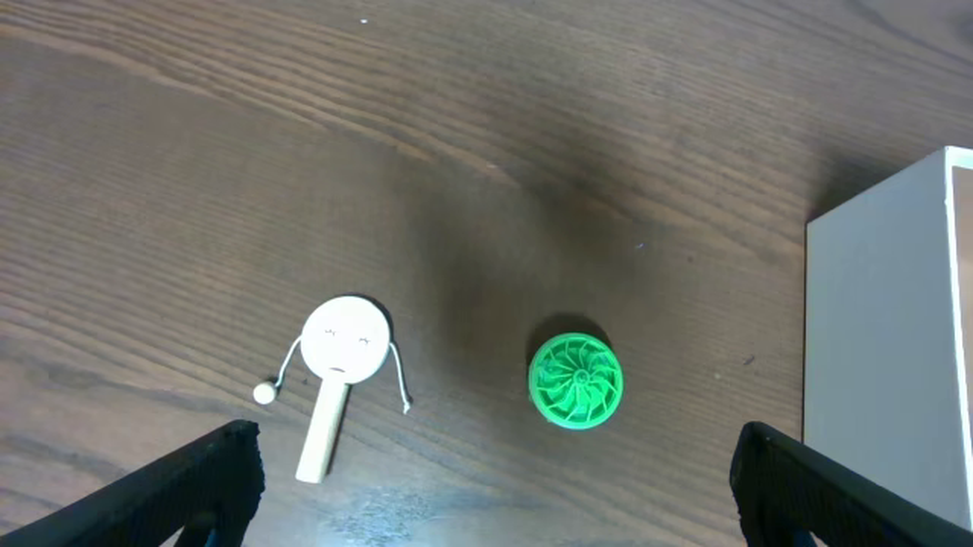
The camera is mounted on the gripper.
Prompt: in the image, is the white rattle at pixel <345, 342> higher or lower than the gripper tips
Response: Higher

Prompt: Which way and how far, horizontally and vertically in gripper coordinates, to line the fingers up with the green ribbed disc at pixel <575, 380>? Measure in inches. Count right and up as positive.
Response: 1.8, -3.8

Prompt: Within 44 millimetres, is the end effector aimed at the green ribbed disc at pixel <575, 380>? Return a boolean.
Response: False

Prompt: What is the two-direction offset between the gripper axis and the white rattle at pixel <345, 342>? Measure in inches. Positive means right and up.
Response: -3.2, -3.4

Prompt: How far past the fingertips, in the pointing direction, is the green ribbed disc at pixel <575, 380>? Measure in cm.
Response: 14.3

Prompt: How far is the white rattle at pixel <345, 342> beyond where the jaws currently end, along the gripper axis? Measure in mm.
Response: 166

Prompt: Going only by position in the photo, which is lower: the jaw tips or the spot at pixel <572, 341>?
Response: The jaw tips

